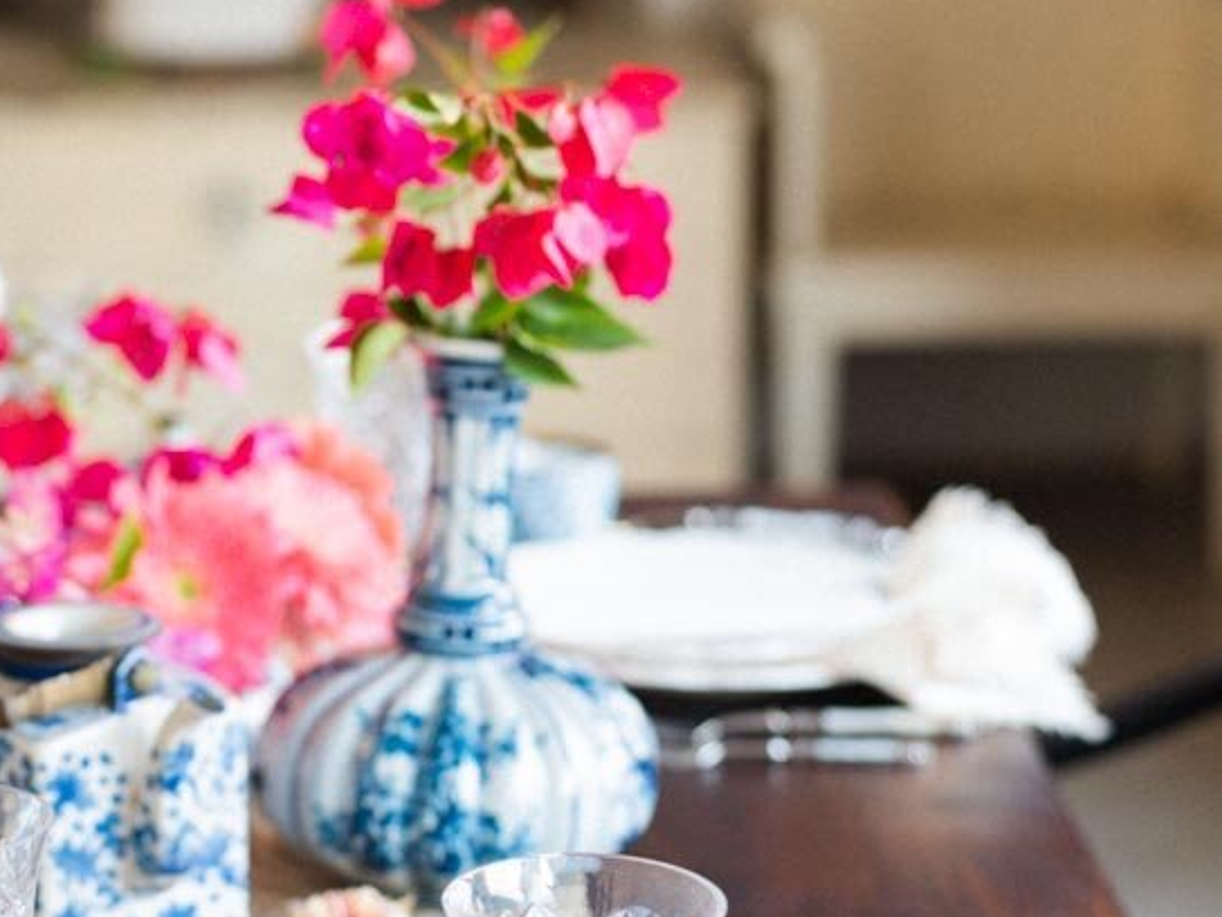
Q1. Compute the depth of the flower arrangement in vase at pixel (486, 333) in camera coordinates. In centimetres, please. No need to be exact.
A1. roughly 229 cm

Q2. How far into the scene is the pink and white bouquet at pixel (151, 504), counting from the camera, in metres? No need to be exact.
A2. roughly 2.45 m

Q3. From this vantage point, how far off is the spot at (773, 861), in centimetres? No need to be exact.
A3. roughly 250 cm

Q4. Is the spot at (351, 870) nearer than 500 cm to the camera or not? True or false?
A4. true

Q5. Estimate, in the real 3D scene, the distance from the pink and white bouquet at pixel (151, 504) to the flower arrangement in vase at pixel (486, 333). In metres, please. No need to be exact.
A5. roughly 0.23 m

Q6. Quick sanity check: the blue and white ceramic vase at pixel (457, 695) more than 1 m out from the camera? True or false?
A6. true

